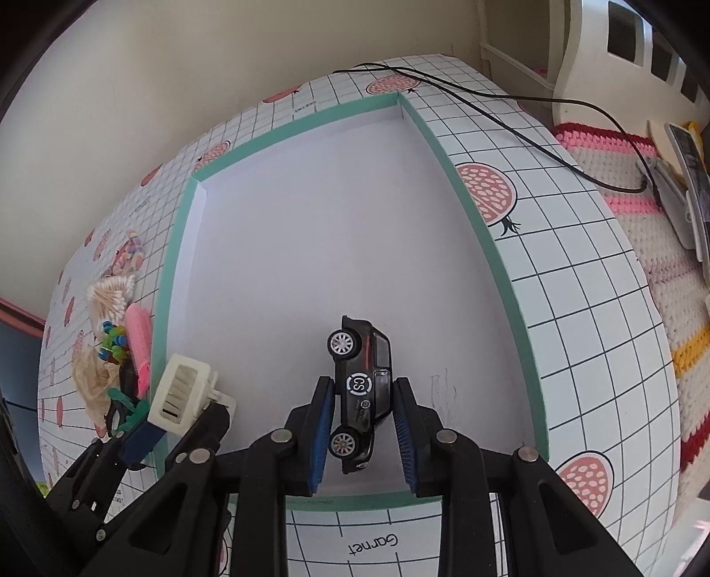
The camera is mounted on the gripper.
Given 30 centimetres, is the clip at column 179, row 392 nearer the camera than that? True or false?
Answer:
true
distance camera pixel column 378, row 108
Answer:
About 20.3 centimetres from the camera.
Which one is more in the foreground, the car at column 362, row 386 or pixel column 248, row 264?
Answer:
The car at column 362, row 386 is closer to the camera.
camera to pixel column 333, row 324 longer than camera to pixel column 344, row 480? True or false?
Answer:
true
